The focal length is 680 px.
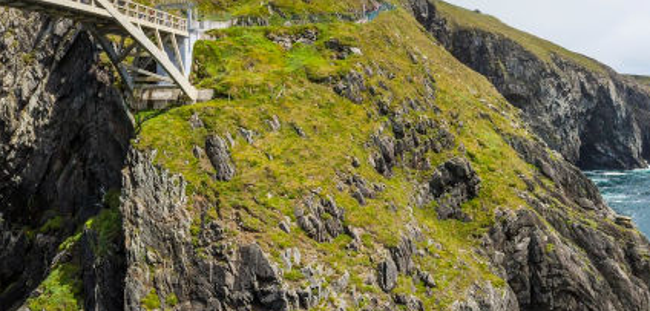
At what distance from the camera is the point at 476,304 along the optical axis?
3850 cm

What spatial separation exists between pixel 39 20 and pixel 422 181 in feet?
110

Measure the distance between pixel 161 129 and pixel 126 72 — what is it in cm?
751

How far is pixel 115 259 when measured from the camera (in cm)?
3789

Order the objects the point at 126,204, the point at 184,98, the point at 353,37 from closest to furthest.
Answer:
1. the point at 126,204
2. the point at 184,98
3. the point at 353,37

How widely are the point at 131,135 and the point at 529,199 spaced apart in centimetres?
2825

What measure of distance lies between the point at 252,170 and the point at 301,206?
12.6ft

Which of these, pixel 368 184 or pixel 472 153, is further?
pixel 472 153

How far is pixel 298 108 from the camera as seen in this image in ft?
153

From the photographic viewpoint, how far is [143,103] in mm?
46591

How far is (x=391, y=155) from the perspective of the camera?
1870 inches

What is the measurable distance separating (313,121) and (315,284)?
46.1ft

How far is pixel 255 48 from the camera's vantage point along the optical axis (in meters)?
54.1

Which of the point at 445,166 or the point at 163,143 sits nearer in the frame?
the point at 163,143

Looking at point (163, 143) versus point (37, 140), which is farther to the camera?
point (37, 140)

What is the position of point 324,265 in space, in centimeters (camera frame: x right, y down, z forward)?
(-6, 598, 3628)

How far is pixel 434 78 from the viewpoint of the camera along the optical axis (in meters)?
61.4

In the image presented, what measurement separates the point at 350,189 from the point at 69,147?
23860 mm

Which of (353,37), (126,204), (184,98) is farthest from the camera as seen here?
(353,37)

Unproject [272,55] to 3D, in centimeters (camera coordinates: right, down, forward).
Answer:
(-418, -774, 5330)

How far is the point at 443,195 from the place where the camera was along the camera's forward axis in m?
47.0

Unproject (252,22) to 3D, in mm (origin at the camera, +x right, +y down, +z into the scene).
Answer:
(-6511, -11778, 60618)

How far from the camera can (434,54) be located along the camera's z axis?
79090 mm
